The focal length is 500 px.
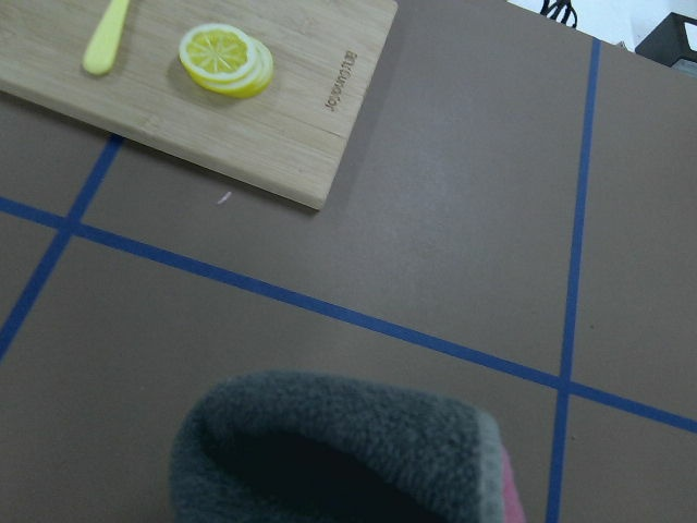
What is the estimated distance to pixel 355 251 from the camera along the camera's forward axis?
15.78 inches

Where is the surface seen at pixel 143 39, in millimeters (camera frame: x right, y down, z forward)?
(-168, -179, 409)

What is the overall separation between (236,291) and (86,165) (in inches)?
5.85

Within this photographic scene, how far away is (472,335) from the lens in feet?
1.305

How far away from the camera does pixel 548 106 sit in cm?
50.5

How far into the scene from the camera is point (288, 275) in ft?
1.252

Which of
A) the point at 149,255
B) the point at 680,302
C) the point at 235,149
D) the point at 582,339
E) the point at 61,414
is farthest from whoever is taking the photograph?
the point at 680,302

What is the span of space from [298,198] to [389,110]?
13.0 centimetres

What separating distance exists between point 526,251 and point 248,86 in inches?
10.63

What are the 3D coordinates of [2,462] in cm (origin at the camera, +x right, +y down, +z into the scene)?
(-20.8, 12.2, 30.0)

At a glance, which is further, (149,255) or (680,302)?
(680,302)

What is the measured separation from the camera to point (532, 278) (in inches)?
16.89

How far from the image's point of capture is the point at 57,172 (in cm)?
37.0

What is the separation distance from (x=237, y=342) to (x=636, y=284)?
35.1 centimetres

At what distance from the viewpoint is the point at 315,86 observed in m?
0.431

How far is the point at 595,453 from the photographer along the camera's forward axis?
385 mm

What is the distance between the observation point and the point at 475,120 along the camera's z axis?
1.566 ft

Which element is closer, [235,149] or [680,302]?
[235,149]

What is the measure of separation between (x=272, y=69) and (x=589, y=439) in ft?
1.279

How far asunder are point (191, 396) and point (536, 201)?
33.5 centimetres

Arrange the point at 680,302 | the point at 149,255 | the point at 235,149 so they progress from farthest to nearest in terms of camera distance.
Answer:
the point at 680,302
the point at 235,149
the point at 149,255

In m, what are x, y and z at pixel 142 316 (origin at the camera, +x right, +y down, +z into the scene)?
(-0.143, 0.039, 0.348)

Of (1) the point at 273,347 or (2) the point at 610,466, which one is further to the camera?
(2) the point at 610,466
